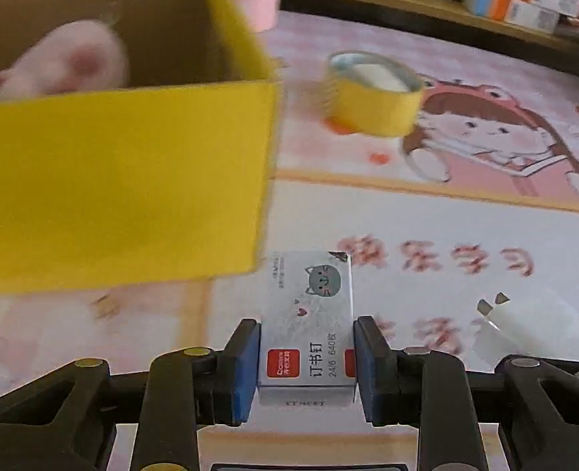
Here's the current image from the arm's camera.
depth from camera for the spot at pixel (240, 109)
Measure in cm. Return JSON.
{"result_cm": 20.4}

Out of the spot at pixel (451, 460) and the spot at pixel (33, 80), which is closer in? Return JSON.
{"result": "spot at pixel (451, 460)"}

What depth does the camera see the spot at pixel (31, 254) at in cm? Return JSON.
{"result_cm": 22.7}

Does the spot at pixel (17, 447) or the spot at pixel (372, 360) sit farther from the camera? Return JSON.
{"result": "spot at pixel (372, 360)"}

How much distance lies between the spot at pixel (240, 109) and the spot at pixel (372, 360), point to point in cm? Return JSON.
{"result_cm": 13.0}

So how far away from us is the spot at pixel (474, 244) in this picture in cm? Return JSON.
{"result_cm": 32.7}

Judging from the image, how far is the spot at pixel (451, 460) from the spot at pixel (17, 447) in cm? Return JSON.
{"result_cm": 6.4}

